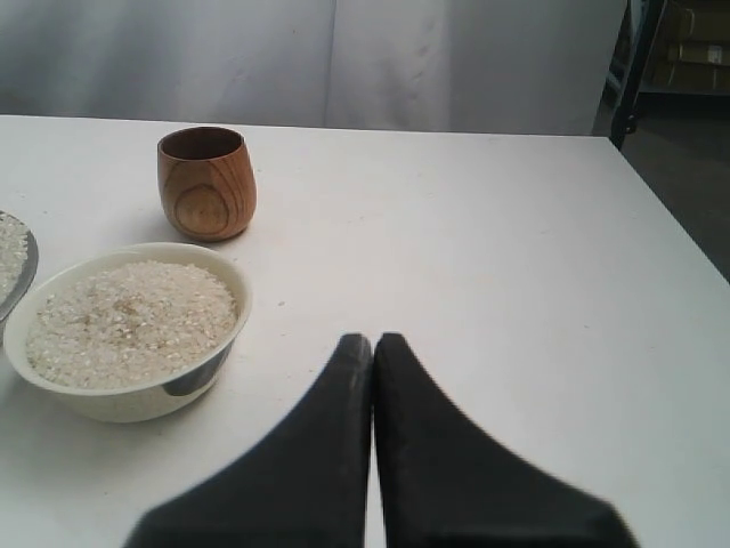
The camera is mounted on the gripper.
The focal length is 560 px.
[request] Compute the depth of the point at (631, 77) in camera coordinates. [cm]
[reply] 97.4
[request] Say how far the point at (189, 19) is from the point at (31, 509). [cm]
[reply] 69.8
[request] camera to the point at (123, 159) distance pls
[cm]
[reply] 58.8
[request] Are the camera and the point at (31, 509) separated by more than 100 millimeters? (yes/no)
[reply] yes
